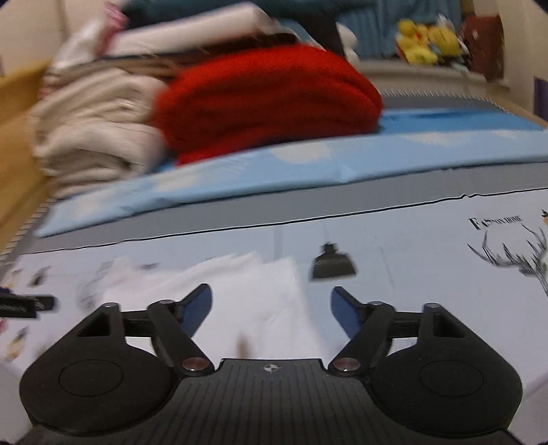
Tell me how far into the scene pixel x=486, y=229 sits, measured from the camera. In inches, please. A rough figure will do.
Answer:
Roughly 11 inches.
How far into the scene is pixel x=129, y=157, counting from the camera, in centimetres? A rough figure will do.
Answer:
Looks like 58 centimetres.
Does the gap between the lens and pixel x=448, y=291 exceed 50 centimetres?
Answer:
no
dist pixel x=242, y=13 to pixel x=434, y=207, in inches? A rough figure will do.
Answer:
I'd say 25 inches.
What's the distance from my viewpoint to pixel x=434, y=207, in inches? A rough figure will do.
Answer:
14 inches from the camera.
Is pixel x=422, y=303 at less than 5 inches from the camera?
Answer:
no
